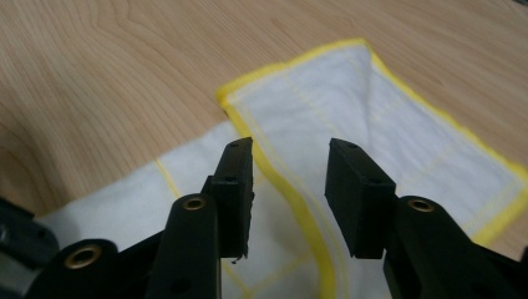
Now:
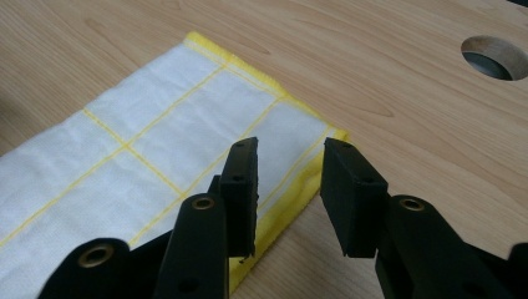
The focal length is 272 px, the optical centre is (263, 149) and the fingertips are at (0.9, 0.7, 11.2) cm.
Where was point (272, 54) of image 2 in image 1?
[444, 85]
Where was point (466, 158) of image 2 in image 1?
out of view
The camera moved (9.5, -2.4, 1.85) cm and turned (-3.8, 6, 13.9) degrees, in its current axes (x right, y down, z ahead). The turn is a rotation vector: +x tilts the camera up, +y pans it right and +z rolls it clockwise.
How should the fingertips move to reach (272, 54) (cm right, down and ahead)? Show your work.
In image 1: (444, 85)
Lens distortion: small
With the camera's turn undone = (444, 85) rotated by (3.8, -6, -13.9) degrees = (388, 33)
Shift in x = 388 - 272 = 116 px
Pixels from centre = 388 - 263 = 125 px
Depth = (focal length * move right - pixels from centre * move ahead) / shift = (272 * 9.5 - 125 * 1.85) / 116 = (2584 - 231.25) / 116 = 2352.75 / 116 = 20.3 cm
Right of the camera = (x - centre x) * depth / focal length = (272 - 263) * 20.3 / 272 = 0.7 cm
Down from the camera = (y - centre y) * depth / focal length = (54 - 149) * 20.3 / 272 = -7.1 cm
From the fingertips = (right, down, depth) - fingertips = (0.7, -7.1, 20.3) - (0.9, 0.7, 11.2) = (-0.2, -7.8, 9.1) cm
Would closing now pinch that exact spot? no
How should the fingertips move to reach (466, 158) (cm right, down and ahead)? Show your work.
In image 1: out of view, so can't triangulate
Depth by eye ~ 16.1 cm
Right of the camera ~ 12.2 cm
Down from the camera ~ 0.6 cm
From the fingertips = (right, down, depth) - fingertips = (12.2, 0.6, 16.1) - (0.9, 0.7, 11.2) = (11.3, -0.1, 4.9) cm
Would closing now pinch that exact spot? no
